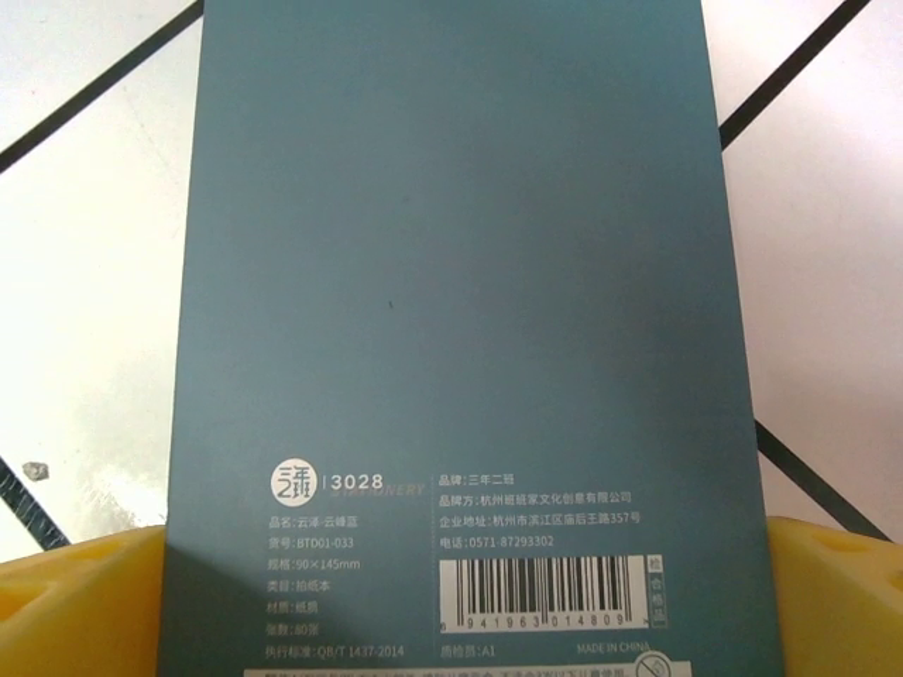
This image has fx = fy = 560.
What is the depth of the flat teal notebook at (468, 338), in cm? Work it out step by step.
Actual size ≈ 9.6 cm
Endpoints: (179, 338), (742, 338)
Size in the image = 742 - 179 = 563 px
Depth = focal length × actual size / size in the image = 560 × 9.6 / 563 = 9.5 cm
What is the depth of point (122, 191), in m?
0.107
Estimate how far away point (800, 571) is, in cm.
8.2
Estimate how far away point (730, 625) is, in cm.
8.4
